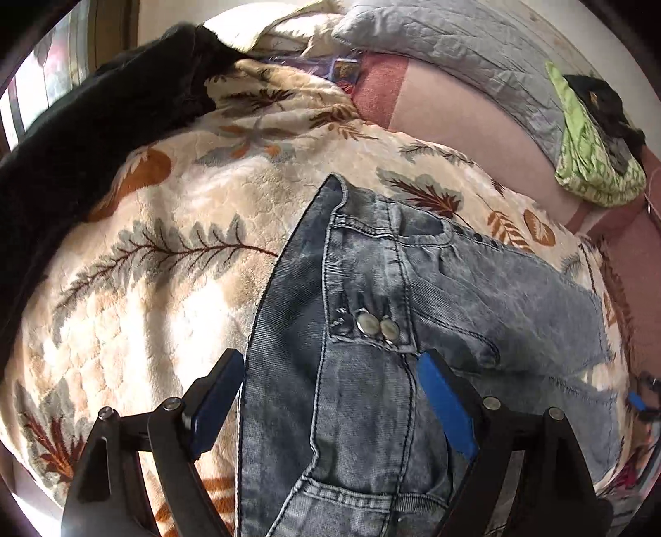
In camera coordinates, the spot at pixel x=248, y=350 has a depth of 155 millimetres.
In camera coordinates, the spot at pixel x=411, y=443 has a depth of 130 millimetres.
In camera coordinates, the spot at pixel x=514, y=151 has a depth of 424 millimetres.
